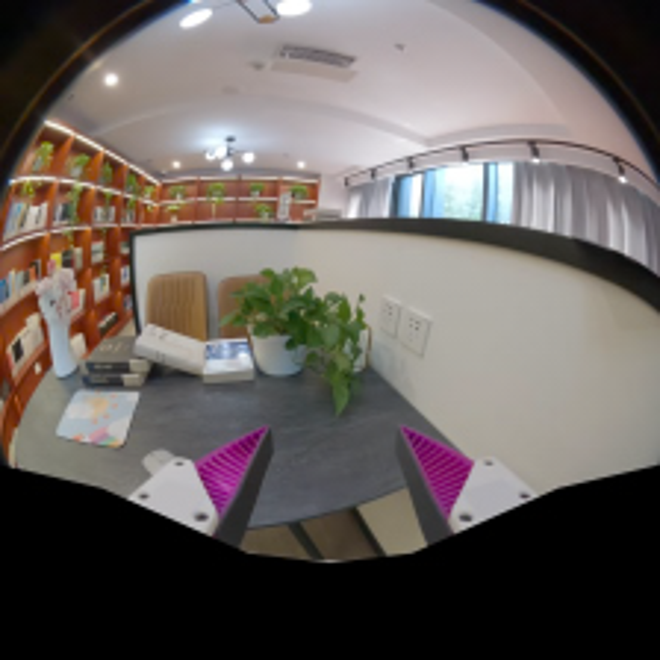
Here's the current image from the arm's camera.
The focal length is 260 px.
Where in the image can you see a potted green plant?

(304, 319)

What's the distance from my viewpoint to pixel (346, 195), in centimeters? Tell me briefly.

Roughly 450.4 cm from the viewpoint.

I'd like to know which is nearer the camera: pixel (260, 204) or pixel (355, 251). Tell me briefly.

Pixel (355, 251), it seems.

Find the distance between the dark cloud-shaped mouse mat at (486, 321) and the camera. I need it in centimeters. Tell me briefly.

I can't find the dark cloud-shaped mouse mat in this picture.

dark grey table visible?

Yep

